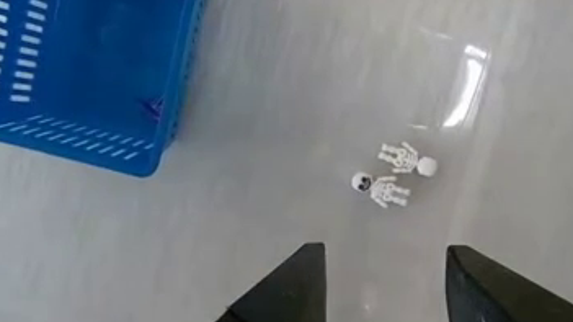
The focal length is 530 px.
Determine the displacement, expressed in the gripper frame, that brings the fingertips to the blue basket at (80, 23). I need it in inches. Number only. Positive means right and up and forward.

-6.5, +1.3, +9.1

